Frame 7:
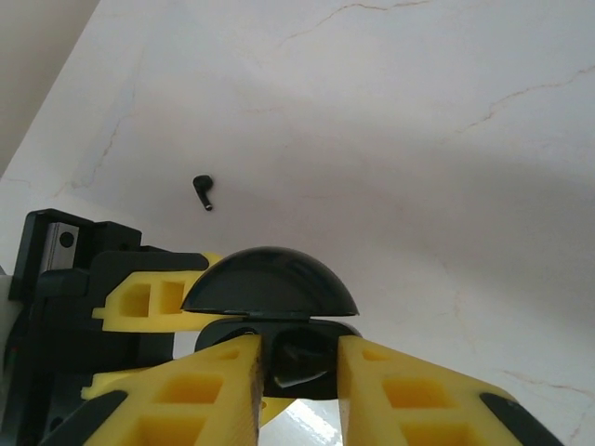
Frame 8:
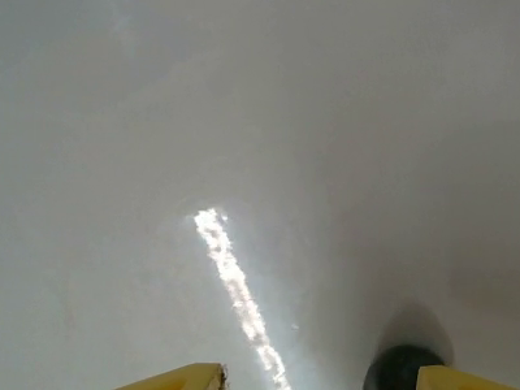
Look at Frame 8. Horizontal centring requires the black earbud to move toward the left.
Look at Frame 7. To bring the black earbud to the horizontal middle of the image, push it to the right.
